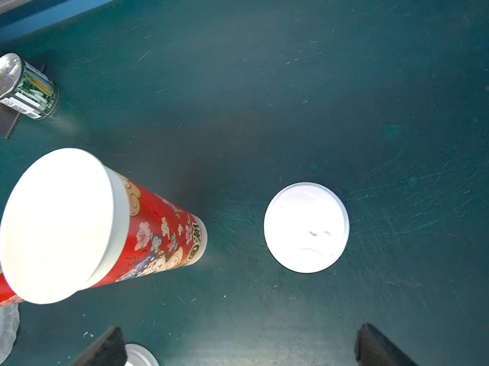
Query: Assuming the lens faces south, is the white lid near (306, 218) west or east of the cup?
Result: west
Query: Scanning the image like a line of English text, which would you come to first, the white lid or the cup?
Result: the cup
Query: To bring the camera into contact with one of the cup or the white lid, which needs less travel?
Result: the cup
